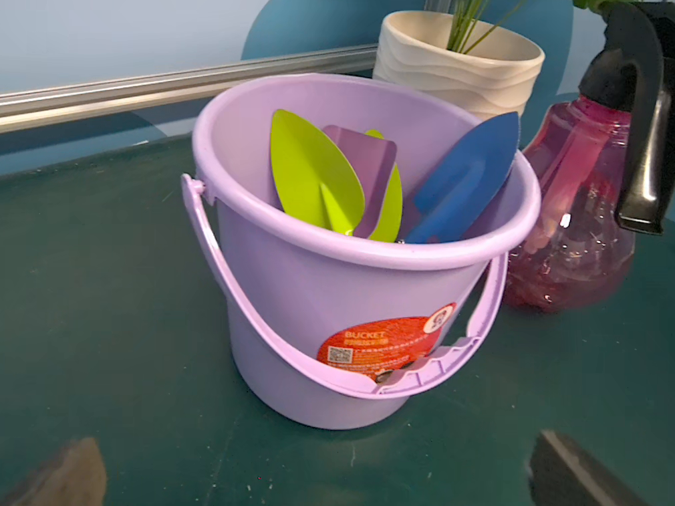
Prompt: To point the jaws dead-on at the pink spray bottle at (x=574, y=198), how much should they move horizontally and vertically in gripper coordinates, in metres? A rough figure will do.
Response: It's 0.21 metres to the right and 0.09 metres down in the gripper's frame.

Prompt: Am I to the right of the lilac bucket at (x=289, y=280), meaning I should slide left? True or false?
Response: true

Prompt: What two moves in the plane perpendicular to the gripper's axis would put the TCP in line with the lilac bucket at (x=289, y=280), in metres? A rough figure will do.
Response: In the gripper frame, pointing the fingers straight at the lilac bucket at (x=289, y=280) calls for a shift of 0.01 metres to the left and 0.05 metres down.

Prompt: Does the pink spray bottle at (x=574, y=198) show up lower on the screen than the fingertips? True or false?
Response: False.

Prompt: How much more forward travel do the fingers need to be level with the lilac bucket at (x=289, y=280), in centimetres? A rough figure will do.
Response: Close to 11 centimetres.

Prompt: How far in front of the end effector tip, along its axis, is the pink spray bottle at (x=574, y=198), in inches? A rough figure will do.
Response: 10 inches forward.

